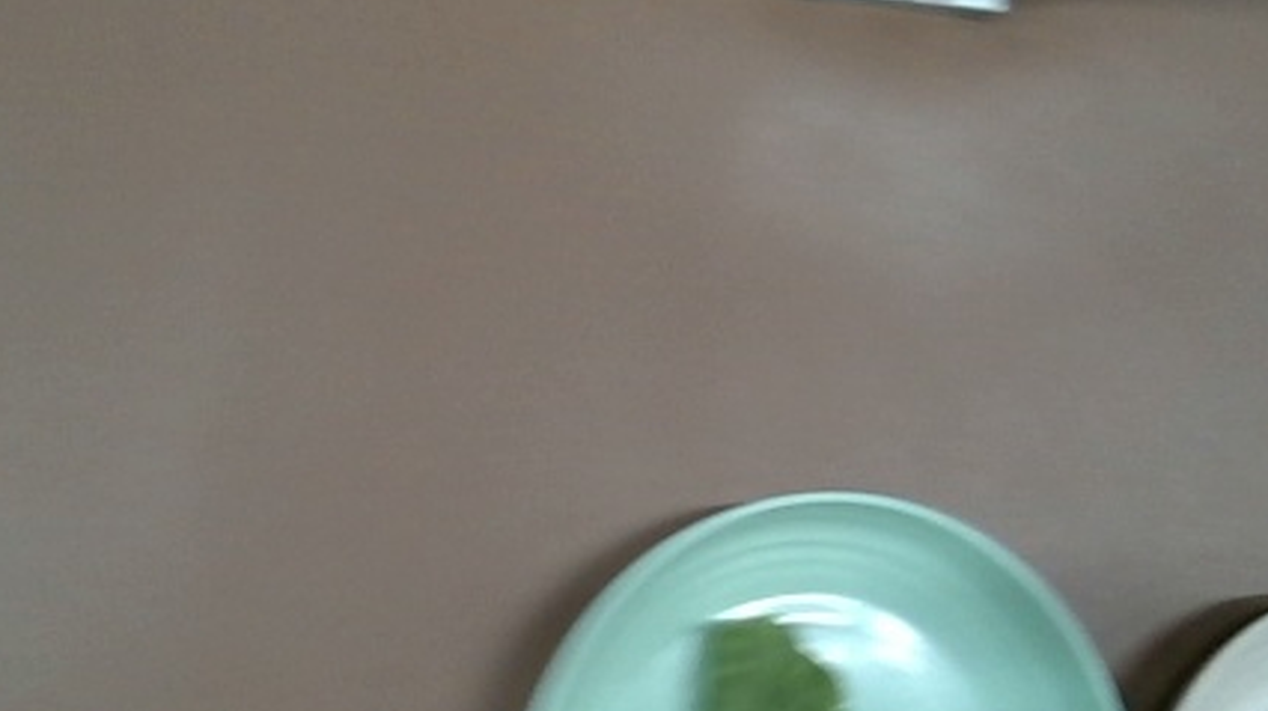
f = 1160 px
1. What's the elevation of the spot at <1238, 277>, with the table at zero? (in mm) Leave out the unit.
0
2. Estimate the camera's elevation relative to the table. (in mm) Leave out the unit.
354
